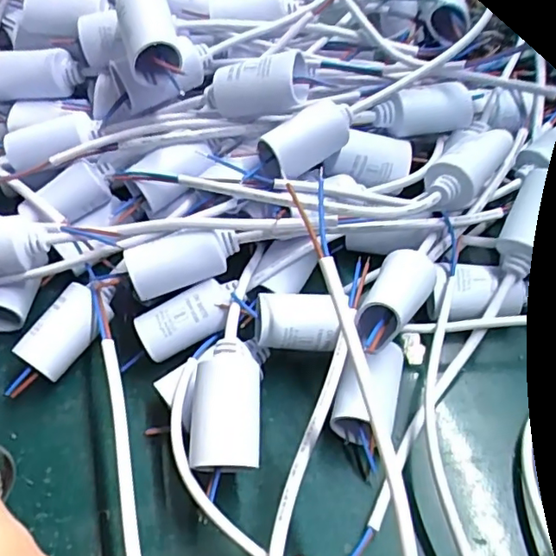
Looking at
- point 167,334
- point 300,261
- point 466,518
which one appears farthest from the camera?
point 300,261

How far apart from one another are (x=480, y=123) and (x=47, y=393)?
0.265 meters

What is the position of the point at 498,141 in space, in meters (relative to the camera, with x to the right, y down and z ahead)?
(0.109, -0.067, 0.290)

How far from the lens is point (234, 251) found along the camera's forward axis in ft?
0.922

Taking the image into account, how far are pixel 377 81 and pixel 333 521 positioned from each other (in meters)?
0.218

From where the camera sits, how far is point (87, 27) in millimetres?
311

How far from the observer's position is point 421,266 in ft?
0.861

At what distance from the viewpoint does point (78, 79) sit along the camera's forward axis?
0.339 meters

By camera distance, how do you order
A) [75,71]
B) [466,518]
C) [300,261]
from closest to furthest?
[466,518]
[300,261]
[75,71]

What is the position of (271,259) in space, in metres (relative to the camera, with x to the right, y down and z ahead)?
(-0.003, -0.009, 0.289)

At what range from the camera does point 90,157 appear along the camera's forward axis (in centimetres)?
30.3

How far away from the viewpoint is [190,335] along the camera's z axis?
0.269 metres

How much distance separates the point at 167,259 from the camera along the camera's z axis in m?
0.272

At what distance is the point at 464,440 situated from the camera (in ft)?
0.863

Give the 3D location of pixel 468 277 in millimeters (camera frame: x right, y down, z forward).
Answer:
(92, 0, 287)

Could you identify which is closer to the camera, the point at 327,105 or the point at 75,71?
the point at 327,105

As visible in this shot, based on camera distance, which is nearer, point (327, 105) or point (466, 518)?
point (466, 518)

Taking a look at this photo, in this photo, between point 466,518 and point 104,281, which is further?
point 104,281

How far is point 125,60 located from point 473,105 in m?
0.184

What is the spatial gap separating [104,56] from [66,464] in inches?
8.25

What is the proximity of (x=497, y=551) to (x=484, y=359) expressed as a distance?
0.336 feet

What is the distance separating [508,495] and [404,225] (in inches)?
4.99

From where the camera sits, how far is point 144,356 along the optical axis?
277mm
